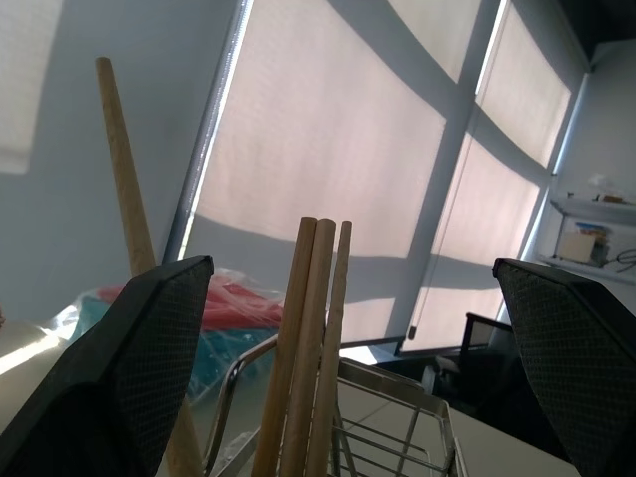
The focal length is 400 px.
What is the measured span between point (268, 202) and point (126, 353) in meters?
1.058

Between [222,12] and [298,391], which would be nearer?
[298,391]

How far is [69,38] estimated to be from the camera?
2.310ft

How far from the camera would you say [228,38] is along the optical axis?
91.9 cm

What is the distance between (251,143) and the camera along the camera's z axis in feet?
3.350

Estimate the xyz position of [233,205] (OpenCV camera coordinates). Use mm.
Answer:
(-219, -85, 1026)

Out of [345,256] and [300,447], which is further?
[345,256]

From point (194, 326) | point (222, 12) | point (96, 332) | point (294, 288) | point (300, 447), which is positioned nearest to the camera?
point (96, 332)

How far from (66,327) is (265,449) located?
45.6 centimetres

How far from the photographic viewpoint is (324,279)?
15.4 centimetres

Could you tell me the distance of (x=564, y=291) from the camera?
0.248ft

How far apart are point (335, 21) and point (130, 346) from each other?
1246 millimetres

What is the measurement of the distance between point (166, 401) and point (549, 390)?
75 millimetres

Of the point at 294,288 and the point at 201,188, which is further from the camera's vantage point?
the point at 201,188

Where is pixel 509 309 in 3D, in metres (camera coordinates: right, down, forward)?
(0.047, 0.018, 0.097)

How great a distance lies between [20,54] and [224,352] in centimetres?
63.2

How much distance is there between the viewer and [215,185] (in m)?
0.974

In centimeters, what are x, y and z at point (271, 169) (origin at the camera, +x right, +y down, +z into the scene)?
(-12.8, -18.9, 108.6)

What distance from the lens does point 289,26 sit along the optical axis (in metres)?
1.025

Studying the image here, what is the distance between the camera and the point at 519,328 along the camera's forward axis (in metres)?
0.090

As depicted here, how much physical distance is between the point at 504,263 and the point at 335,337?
0.212 feet

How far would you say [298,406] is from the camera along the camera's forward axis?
0.407ft

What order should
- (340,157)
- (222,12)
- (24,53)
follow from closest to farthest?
(24,53) < (222,12) < (340,157)
